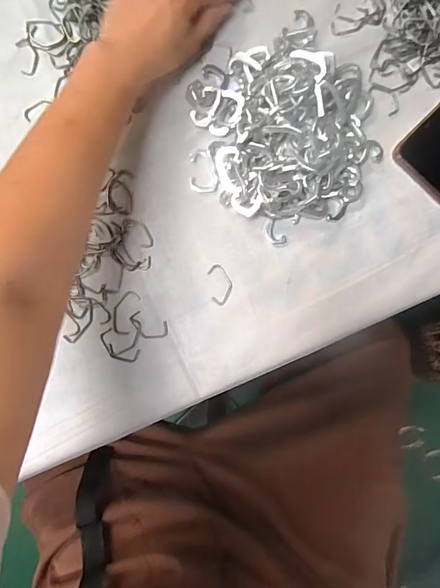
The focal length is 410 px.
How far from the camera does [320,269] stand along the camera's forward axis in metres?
0.38

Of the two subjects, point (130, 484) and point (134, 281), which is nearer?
point (134, 281)

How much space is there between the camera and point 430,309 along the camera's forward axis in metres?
1.10

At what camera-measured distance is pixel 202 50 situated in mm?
372

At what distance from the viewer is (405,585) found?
1.17 meters

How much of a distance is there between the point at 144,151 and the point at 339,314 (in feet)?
0.77

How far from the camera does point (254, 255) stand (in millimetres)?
377

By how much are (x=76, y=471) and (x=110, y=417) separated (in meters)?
0.14

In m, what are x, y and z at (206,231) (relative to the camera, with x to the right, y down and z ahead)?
(-0.013, -0.057, 0.376)

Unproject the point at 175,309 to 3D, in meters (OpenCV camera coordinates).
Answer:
(-0.040, 0.014, 0.375)

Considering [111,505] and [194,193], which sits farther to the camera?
[111,505]

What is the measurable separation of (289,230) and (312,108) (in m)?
0.10

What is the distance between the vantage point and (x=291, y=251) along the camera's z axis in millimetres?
379

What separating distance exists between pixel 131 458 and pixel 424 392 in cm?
96.1

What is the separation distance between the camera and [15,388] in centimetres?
20.5

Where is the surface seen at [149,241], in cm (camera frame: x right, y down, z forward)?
(-6.4, -4.8, 37.6)

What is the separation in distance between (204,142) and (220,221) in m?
0.07

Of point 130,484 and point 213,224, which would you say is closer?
point 213,224

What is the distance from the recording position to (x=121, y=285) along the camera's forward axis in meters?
0.38

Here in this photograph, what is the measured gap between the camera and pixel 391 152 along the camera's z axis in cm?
37.6

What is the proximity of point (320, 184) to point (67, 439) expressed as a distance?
314 mm
